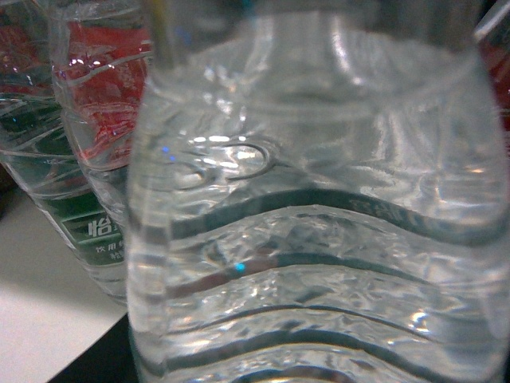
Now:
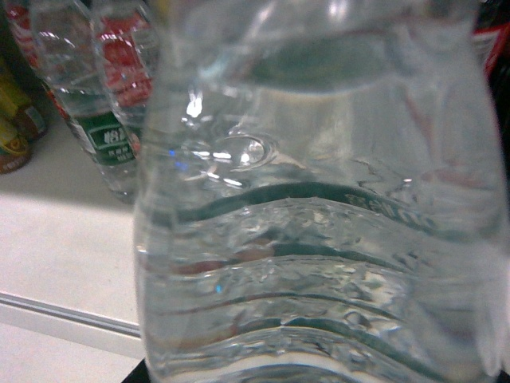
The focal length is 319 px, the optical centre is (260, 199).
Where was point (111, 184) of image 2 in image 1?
[106, 287]
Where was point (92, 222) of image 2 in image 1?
[75, 338]
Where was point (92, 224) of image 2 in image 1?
[74, 343]
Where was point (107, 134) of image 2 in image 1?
[92, 223]
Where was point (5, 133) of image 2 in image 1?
out of view
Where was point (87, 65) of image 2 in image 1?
[54, 117]
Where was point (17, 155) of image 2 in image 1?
out of view
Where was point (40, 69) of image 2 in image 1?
out of view
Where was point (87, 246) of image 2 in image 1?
out of view
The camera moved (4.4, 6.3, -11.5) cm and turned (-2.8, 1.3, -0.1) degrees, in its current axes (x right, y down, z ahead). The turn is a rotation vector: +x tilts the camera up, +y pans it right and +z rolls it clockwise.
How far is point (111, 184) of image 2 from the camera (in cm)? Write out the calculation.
Same point in image 1: (106, 287)
Lens distortion: small
With the camera's turn undone = (106, 287) rotated by (2.8, -1.3, 0.1) degrees = (99, 271)
Shift in y = 271 - 184 = 87 px
Pixels from centre = 271 - 199 = 72 px
Depth = (focal length × move down - pixels from centre × move ahead) / shift = (319 × 6.3 - 72 × (-11.5)) / 87 = (2009.7 - (-828)) / 87 = 2837.7 / 87 = 32.6 cm
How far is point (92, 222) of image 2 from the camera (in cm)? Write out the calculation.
Same point in image 1: (75, 338)
Lens distortion: small
With the camera's turn undone = (75, 338) rotated by (2.8, -1.3, 0.1) degrees = (69, 321)
Shift in y = 321 - 222 = 99 px
Pixels from centre = 321 - 199 = 122 px
Depth = (focal length × move down - pixels from centre × move ahead) / shift = (319 × 6.3 - 122 × (-11.5)) / 99 = (2009.7 - (-1403)) / 99 = 3412.7 / 99 = 34.5 cm
